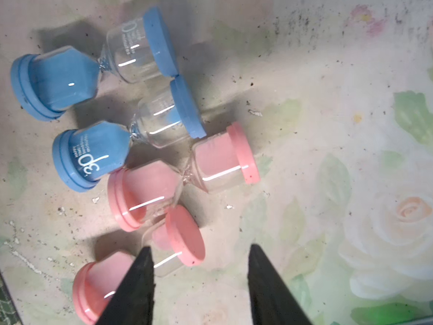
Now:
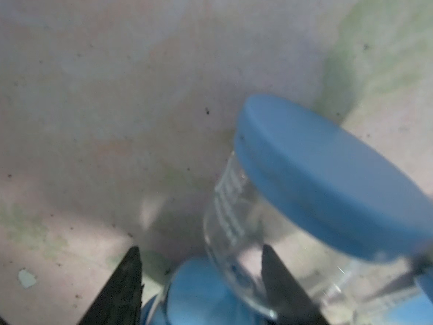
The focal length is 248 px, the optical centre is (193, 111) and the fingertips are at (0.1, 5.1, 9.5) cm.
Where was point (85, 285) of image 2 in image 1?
[1, 82]
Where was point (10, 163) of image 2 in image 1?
out of view
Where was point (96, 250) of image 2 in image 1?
[16, 54]
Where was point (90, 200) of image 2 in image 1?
[22, 18]
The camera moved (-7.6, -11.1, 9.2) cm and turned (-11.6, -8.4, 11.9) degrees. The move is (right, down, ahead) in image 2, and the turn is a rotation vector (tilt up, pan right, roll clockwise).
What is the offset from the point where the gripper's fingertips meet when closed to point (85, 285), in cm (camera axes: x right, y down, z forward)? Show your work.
In image 1: (1, 82)
Lens distortion: small
With the camera's turn undone = (1, 82) rotated by (11.6, 8.4, -11.9) degrees = (43, 70)
Disparity in y = 70 - 285 = -215 px
Pixels from centre = 70 - 111 = -41 px
Depth = (focal length * move down - pixels from centre * move ahead) / disparity = (248 * (-11.1) - (-41) * 9.2) / (-215) = (-2752.8 - (-377.2)) / (-215) = -2375.6 / (-215) = 11.0 cm
Right of the camera: about -4.8 cm
Down from the camera: about 7.2 cm
From the fingertips = (right, down, depth) - fingertips = (-4.8, 7.2, 11.0) - (0.1, 5.1, 9.5) = (-4.9, 2.1, 1.5) cm
If I closed now, would that point be between the fingertips? no
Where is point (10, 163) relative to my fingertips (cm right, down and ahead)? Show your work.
In image 1: out of view, so can't triangulate
Depth by eye: about 9.4 cm
Right of the camera: about -7.0 cm
Down from the camera: about 1.8 cm
From the fingertips = (right, down, depth) - fingertips = (-7.0, 1.8, 9.4) - (0.1, 5.1, 9.5) = (-7.1, -3.3, -0.1) cm
If I closed now, would that point be between the fingertips? no
